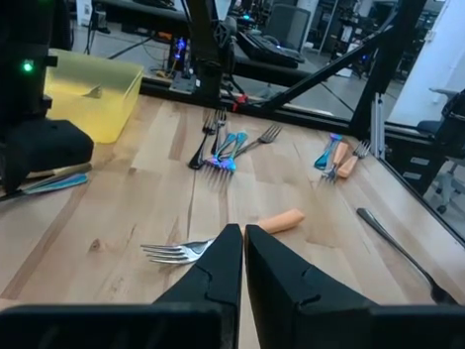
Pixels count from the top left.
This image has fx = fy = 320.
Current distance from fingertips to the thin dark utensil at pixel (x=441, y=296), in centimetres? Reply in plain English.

Right now, the thin dark utensil at pixel (x=441, y=296) is 32.7 cm from the gripper tips.

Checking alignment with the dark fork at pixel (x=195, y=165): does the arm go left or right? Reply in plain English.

The dark fork at pixel (x=195, y=165) is positioned to the gripper's left.

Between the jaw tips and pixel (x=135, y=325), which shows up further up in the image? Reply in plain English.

In the image, the jaw tips appear further up.

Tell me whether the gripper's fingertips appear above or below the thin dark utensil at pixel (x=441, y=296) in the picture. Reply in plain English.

The gripper's fingertips appear above the thin dark utensil at pixel (x=441, y=296) in the picture.

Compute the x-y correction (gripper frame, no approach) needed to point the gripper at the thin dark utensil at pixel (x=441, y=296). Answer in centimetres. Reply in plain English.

Aligning the claw with the thin dark utensil at pixel (x=441, y=296) in the gripper's own frame takes 22.3 cm to the right and 16.7 cm down.

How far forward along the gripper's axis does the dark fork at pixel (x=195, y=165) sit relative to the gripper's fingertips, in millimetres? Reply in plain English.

The forward distance from the fingertips along the gripper's axis to the dark fork at pixel (x=195, y=165) is 350 mm.

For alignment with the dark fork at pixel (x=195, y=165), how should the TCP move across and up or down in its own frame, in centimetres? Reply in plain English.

The alignment correction needed for the dark fork at pixel (x=195, y=165) in the tool frame is 3.9 cm to the left and 8.1 cm down.

